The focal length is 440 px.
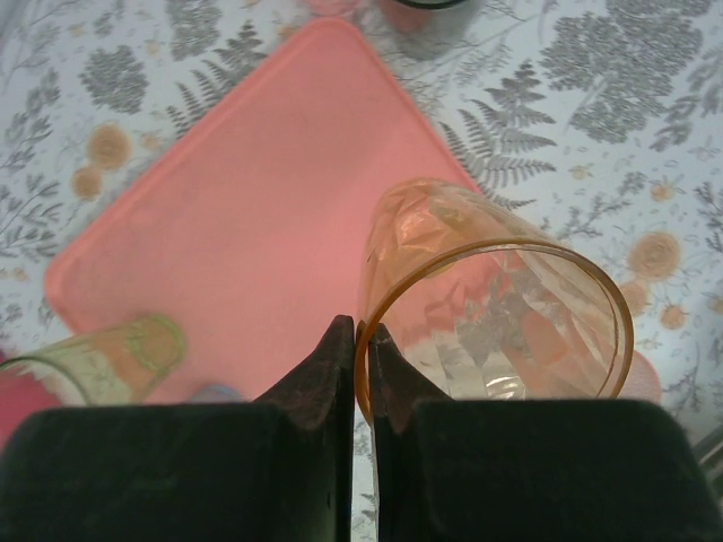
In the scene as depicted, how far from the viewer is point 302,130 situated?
37.5 cm

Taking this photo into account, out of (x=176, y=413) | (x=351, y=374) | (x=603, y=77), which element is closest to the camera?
(x=176, y=413)

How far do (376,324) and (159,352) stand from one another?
0.324m

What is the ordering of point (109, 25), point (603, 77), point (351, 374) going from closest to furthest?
point (351, 374), point (603, 77), point (109, 25)

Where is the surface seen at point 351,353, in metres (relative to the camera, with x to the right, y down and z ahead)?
(-0.001, 0.021, 0.113)

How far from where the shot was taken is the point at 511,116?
357 millimetres

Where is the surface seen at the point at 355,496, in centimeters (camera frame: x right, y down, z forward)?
(-0.2, 22.2, 43.5)

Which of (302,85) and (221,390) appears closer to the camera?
(302,85)

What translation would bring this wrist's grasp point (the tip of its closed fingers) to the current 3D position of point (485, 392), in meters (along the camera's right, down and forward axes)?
(0.047, 0.027, 0.018)

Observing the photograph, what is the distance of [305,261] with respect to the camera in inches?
15.56

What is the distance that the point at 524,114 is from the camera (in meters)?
0.355

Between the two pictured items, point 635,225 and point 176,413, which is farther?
point 635,225

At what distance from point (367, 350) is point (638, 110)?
34.5cm

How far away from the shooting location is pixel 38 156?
1.348 ft

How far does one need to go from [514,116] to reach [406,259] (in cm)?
27.0

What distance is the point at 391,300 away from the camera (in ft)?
0.414

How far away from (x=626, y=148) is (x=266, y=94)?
0.298 m

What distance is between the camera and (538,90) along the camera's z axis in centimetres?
35.1

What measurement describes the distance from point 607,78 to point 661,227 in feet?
0.419

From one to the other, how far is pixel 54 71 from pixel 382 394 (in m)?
0.465

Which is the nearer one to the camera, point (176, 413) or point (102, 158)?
point (176, 413)

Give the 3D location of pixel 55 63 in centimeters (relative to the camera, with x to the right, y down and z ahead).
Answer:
(-27.1, -18.7, 39.4)

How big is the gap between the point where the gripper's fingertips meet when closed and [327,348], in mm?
38

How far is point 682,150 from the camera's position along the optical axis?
1.136ft

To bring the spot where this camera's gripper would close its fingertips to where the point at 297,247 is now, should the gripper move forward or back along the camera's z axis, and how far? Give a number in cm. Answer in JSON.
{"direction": "forward", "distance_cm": 24.4}

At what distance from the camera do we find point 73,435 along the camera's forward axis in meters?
0.033

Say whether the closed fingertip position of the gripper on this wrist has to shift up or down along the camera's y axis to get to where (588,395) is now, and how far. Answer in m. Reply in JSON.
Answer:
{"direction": "down", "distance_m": 0.020}
